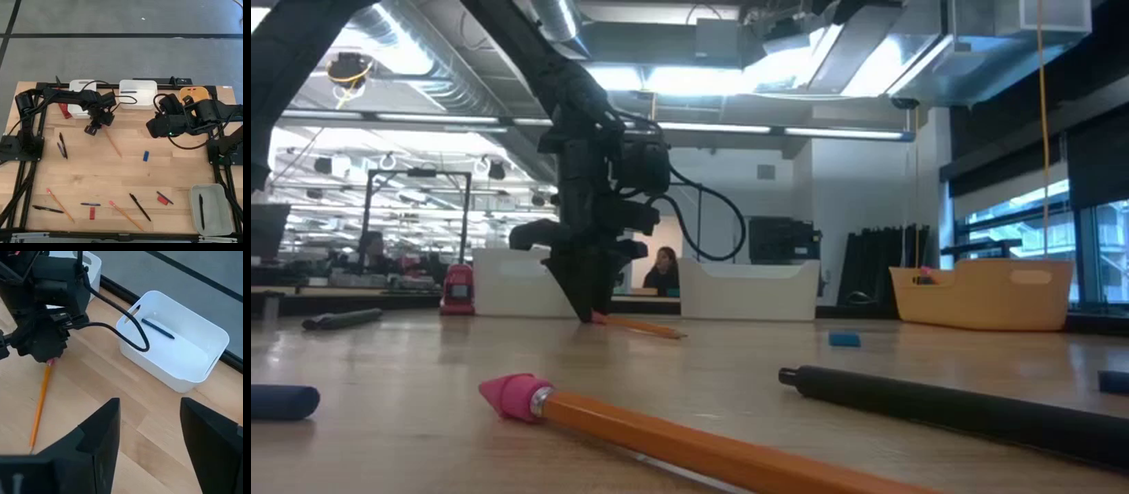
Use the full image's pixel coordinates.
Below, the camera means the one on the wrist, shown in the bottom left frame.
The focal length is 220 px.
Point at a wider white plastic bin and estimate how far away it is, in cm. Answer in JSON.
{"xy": [177, 342], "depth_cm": 50.4}
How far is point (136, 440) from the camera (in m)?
0.408
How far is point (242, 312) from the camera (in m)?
1.651
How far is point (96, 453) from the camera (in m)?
0.061
